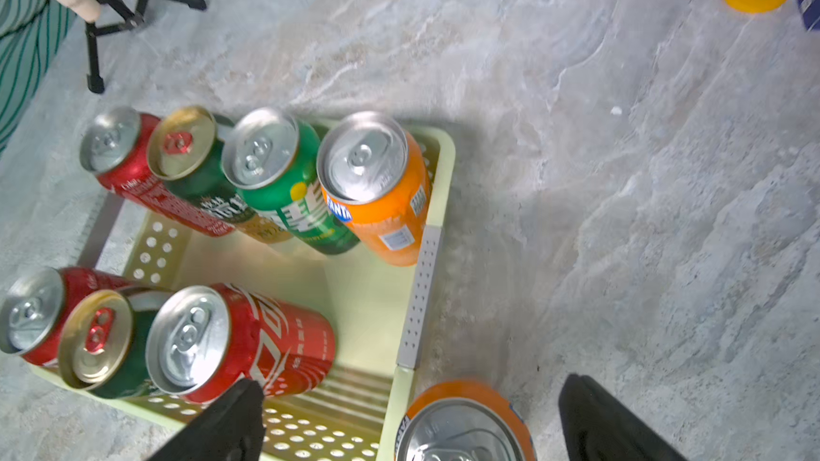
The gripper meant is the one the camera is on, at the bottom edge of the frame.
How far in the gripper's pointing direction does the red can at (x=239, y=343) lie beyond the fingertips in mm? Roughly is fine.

80

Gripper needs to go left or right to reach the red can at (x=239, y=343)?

left

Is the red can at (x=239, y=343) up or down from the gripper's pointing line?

down

